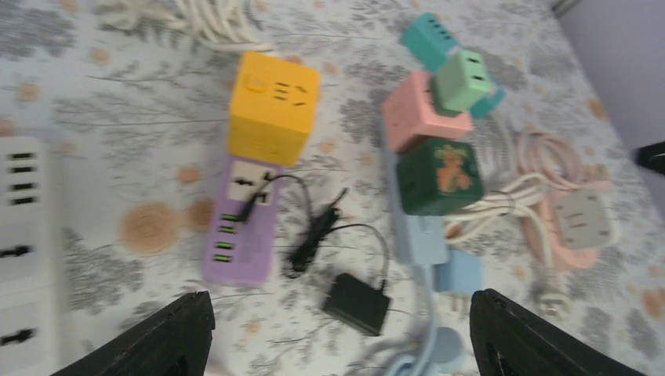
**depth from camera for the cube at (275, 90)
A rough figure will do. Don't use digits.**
ten inches

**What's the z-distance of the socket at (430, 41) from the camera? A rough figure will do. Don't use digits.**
seventeen inches

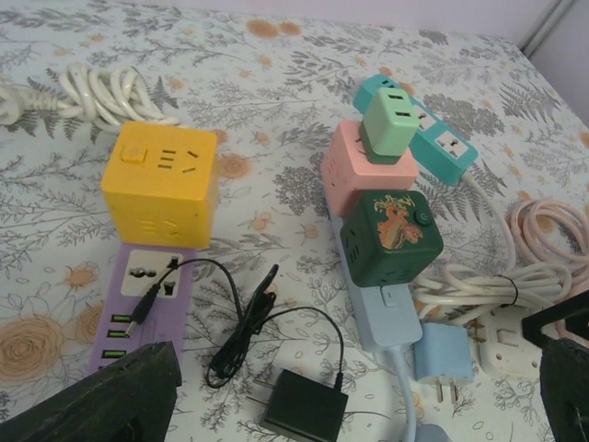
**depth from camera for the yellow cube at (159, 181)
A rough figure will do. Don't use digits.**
nine inches

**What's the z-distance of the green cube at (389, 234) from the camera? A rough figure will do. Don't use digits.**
eleven inches

